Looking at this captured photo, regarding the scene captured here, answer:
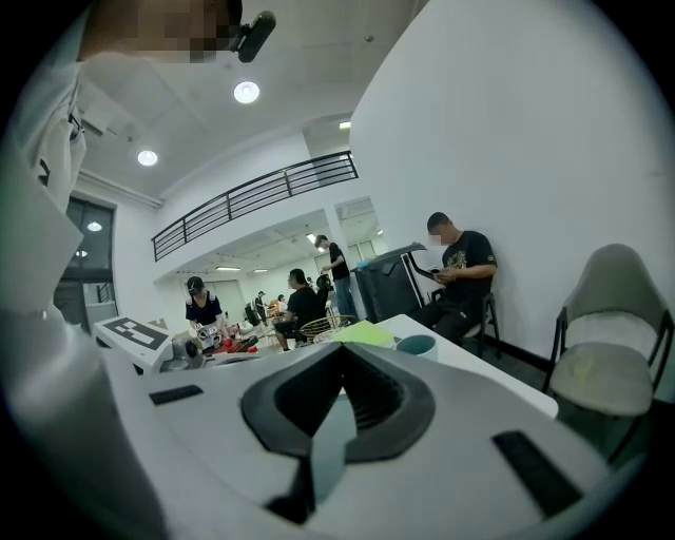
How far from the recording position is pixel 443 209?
123.3 cm

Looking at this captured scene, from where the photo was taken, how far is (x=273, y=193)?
315.6cm

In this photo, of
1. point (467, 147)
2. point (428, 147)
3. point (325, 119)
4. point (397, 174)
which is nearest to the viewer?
point (467, 147)

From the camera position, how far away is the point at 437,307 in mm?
1069

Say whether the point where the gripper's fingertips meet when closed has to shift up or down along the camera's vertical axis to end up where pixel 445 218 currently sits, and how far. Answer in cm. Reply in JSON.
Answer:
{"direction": "up", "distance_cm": 41.4}

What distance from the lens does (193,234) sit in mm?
3150

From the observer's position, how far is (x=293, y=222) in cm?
326.1

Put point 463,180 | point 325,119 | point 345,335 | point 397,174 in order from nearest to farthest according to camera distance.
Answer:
point 345,335 → point 463,180 → point 397,174 → point 325,119

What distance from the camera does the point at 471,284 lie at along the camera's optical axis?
2.823 feet

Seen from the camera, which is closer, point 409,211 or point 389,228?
point 409,211

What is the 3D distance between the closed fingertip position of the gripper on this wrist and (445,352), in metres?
0.431

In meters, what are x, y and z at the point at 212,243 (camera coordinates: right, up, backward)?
(-2.882, 0.574, -3.027)

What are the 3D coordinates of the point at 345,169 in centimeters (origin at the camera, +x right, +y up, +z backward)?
(11.4, 221.6, -323.2)

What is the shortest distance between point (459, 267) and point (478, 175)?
0.639 metres

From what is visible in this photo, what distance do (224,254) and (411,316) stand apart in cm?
467.5

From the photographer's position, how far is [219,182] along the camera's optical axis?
3.219 m

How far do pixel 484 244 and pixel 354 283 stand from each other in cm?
214.2

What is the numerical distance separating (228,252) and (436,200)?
15.341ft

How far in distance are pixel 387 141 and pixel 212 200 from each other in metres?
3.983

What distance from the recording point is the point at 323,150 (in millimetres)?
4668

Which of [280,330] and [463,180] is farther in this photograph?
[280,330]

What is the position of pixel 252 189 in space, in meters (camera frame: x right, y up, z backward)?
(-1.980, 1.792, -3.135)

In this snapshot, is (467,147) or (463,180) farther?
(463,180)

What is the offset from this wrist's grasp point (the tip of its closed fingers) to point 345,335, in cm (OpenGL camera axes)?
(2.7, -20.7, -48.1)

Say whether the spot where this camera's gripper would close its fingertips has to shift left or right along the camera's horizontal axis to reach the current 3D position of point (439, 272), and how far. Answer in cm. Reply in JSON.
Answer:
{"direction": "right", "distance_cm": 65.2}

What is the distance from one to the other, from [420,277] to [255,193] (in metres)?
3.633

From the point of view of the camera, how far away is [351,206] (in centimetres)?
342.1
